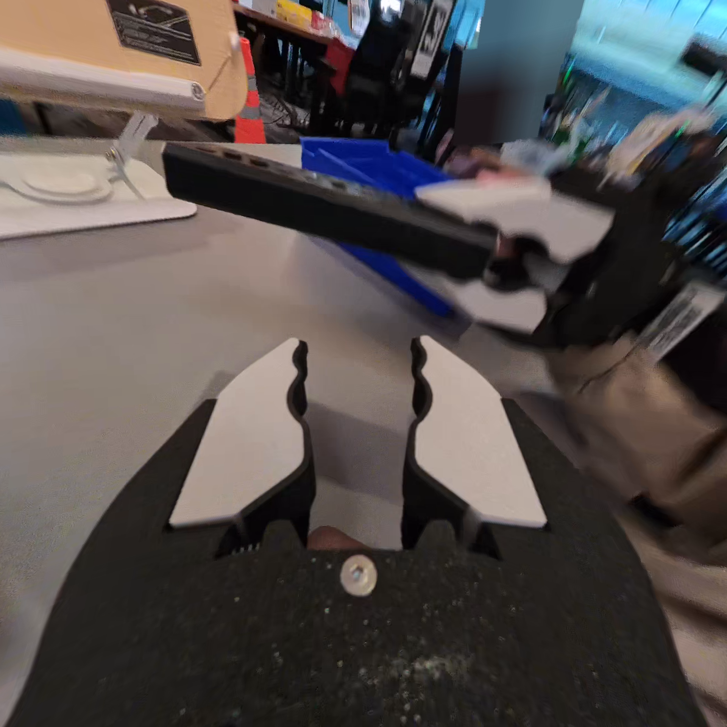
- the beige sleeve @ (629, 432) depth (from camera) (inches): 9.8
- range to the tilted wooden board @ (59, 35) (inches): 9.1
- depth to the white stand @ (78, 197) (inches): 13.3
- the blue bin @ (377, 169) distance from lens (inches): 21.3
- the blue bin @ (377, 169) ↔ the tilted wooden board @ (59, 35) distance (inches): 16.3
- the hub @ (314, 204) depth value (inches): 5.6
